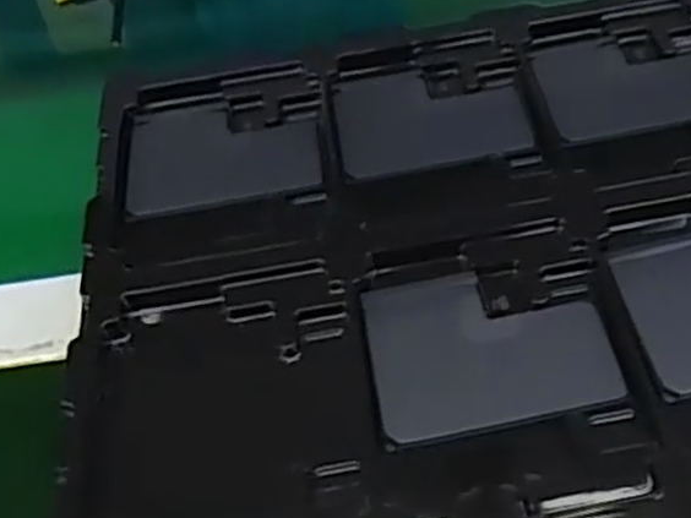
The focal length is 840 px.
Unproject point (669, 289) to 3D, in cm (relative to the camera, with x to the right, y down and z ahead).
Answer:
(12.9, 1.3, 32.8)

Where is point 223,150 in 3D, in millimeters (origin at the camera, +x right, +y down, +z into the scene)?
(-59, -54, 419)

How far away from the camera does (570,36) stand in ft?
1.40

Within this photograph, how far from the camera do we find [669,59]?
409mm

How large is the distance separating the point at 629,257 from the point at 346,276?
4.59 inches

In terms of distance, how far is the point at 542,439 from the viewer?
30.4 centimetres

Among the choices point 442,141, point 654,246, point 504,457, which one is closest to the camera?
point 504,457

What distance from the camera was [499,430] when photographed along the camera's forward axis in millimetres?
310

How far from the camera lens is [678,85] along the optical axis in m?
0.40

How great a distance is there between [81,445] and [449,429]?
5.24 inches

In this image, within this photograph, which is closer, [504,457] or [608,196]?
[504,457]

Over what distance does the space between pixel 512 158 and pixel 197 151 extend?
154 millimetres

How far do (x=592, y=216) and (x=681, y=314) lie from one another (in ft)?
0.18

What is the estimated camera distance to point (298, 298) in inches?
13.78

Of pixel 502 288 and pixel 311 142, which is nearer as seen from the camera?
pixel 502 288

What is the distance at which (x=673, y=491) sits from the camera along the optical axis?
0.28m

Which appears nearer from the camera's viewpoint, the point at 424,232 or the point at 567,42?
the point at 424,232

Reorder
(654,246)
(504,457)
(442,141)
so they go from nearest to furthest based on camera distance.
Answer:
(504,457) → (654,246) → (442,141)

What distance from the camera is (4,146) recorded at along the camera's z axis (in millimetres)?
971

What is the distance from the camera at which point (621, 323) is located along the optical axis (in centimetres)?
32.2

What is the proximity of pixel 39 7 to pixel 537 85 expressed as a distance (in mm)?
342

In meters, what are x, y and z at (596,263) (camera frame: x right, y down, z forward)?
(0.102, 0.002, 0.339)

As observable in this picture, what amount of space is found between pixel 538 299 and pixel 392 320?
0.06 meters
